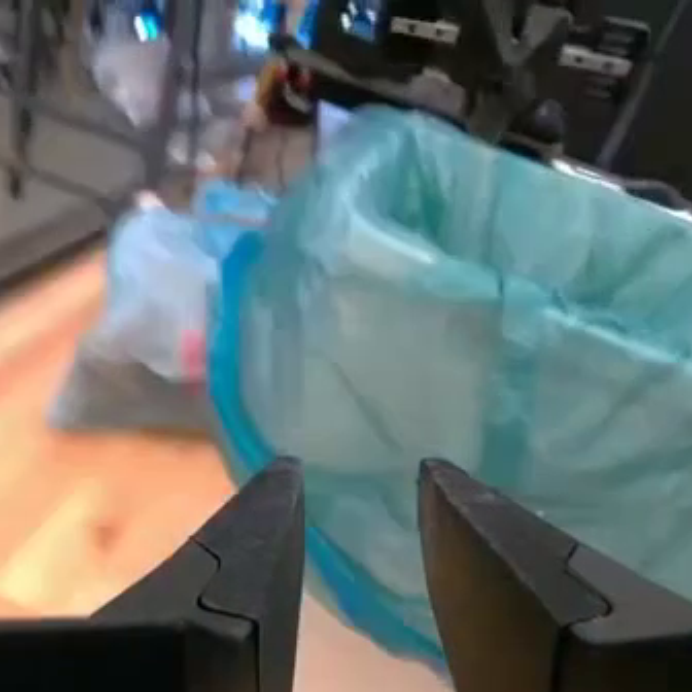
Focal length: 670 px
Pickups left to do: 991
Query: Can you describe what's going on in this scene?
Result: A gripper is pointed at a container lined with a thin teal plastic bag. Behind it, a pale, bulky bag sits on a light wooden-looking surface, and the background is a blur of dark equipment and metal-like frames. The picture is rather blurry overall.
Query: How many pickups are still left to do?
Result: There are 991 pickups left to do.
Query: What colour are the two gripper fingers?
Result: The gripper fingers are black.
Query: What is the up/down distance the TCP must travel in the tool frame to align with the bin at <363, 538>?
Result: 6.0 cm down.
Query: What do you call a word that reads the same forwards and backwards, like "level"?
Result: It's called a palindrome.
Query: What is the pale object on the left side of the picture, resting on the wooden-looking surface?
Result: It looks like a bulky plastic bag, whitish-blue on top and greyer towards the bottom.
